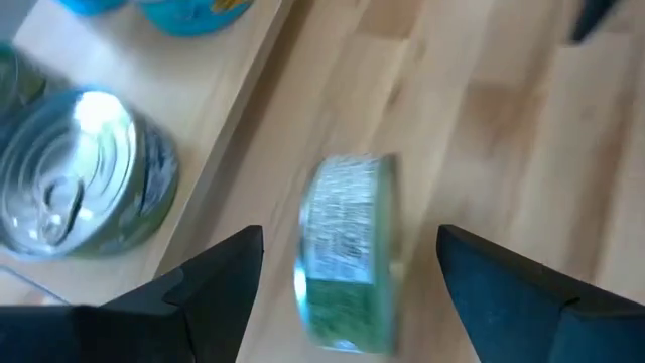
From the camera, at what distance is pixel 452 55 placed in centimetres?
21.0

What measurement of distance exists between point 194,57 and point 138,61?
0.130 ft

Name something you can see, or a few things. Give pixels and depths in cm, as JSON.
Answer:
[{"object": "green-labelled tin", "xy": [347, 251], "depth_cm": 10.5}]

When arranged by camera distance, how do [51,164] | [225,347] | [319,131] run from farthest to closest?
[319,131] → [51,164] → [225,347]

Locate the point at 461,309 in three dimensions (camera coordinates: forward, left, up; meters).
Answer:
(0.092, -0.039, -0.035)

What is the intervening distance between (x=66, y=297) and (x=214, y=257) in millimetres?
148

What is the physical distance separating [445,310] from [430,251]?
0.031 metres

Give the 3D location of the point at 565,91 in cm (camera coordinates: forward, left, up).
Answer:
(18.9, -14.1, 5.5)

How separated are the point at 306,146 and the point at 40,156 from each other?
5.47 inches

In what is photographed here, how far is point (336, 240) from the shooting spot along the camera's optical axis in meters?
0.106

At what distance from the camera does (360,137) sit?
0.208 metres

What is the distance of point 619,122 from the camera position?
17.8 centimetres

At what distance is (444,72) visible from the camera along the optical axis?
0.208 meters

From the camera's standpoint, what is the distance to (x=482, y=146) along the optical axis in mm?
191

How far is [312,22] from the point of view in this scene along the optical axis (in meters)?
0.239

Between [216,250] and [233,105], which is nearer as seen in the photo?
[216,250]

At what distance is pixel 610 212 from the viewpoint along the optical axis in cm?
16.8

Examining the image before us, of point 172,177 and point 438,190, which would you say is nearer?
point 172,177
